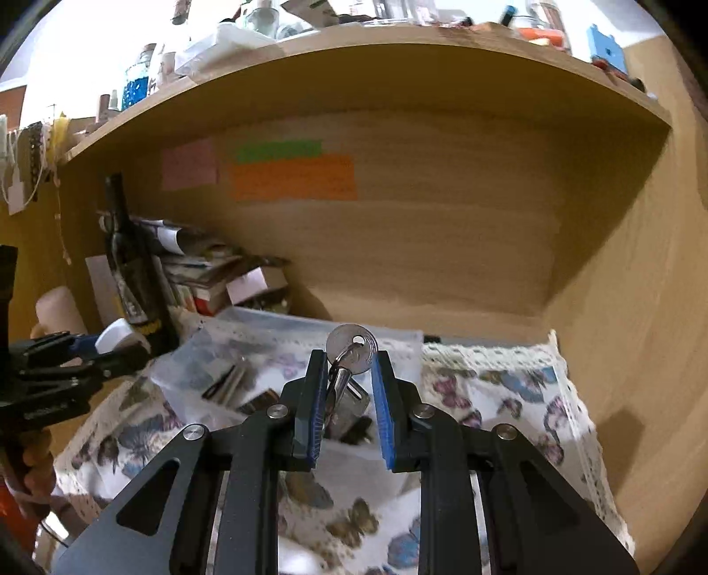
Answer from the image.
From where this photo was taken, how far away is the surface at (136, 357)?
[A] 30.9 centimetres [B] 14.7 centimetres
[B]
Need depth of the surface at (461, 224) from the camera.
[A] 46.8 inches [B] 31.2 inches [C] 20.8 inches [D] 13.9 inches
[D]
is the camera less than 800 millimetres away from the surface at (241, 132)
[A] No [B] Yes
[B]
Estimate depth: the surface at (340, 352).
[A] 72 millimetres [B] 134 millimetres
[B]
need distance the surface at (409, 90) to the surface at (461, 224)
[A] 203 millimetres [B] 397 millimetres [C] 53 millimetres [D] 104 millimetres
[A]
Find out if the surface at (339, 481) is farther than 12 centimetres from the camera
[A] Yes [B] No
[A]
